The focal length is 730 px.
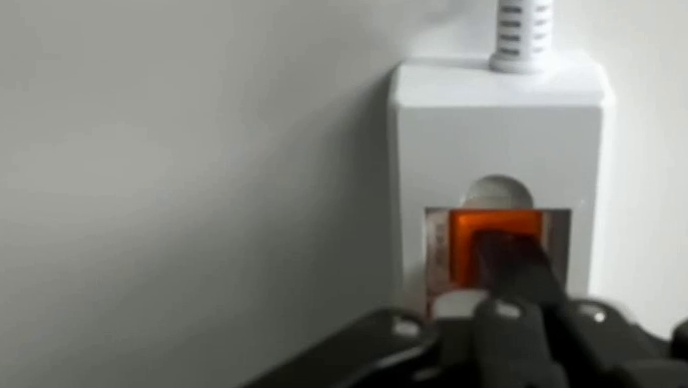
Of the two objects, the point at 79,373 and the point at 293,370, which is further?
the point at 79,373

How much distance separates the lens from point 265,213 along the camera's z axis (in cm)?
21.6

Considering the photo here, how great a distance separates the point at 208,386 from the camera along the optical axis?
0.807 ft

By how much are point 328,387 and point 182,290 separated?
137 millimetres

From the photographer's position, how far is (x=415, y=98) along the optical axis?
0.155m

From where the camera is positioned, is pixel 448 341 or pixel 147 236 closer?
pixel 448 341

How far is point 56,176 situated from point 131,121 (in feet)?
0.103

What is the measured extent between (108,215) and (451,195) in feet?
0.373

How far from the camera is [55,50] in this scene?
205 millimetres

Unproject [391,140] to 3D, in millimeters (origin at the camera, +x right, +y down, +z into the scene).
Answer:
(10, -12, 161)

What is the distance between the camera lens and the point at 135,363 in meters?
0.246

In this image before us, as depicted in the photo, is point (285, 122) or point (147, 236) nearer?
point (285, 122)

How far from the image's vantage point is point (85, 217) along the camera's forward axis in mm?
226

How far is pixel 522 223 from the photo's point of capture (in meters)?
0.164

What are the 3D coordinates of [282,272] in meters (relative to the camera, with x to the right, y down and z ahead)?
(-0.018, 0.024, 0.223)

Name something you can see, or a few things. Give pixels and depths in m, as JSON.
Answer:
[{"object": "orange switch", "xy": [468, 237], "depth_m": 0.165}]

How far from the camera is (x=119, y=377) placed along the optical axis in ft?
0.820

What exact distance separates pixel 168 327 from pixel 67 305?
3.3 centimetres
